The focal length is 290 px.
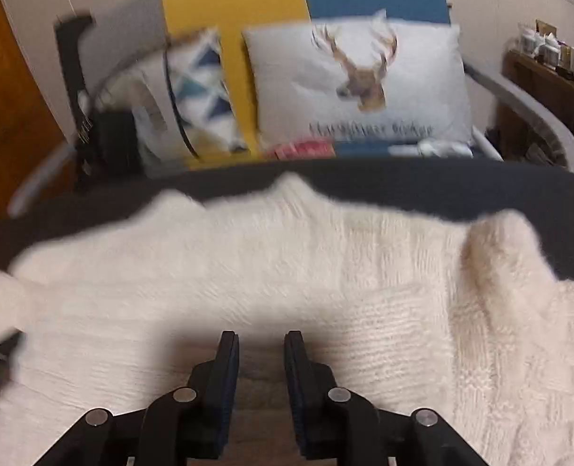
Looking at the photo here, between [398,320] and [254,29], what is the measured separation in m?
0.737

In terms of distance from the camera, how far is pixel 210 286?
16.6 centimetres

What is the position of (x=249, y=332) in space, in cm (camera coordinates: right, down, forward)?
(-1.9, 5.1, 14.4)

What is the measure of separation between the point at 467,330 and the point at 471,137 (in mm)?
639

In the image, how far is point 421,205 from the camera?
0.199 meters

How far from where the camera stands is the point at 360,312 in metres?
0.142

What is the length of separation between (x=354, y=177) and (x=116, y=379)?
22.7 cm

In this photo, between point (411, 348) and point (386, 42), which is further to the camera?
point (386, 42)

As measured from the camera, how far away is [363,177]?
0.234 m

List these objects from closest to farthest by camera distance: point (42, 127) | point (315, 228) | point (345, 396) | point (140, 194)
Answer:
point (345, 396), point (315, 228), point (140, 194), point (42, 127)

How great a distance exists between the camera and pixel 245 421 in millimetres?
111

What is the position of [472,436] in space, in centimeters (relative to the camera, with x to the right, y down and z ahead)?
(8.6, 8.5, 8.5)

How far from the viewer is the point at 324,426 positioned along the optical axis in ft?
0.217

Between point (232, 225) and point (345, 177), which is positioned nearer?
point (232, 225)

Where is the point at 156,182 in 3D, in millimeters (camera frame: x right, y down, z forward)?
(-144, -59, 299)

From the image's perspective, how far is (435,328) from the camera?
0.127m

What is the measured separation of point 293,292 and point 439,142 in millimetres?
596

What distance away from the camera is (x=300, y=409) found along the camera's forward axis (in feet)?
0.232

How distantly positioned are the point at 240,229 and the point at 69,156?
2.806 feet

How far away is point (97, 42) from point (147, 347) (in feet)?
3.401

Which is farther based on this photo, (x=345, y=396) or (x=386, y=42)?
(x=386, y=42)

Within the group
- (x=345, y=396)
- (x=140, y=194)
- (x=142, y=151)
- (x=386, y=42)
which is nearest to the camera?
(x=345, y=396)

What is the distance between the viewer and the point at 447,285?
14.2 centimetres
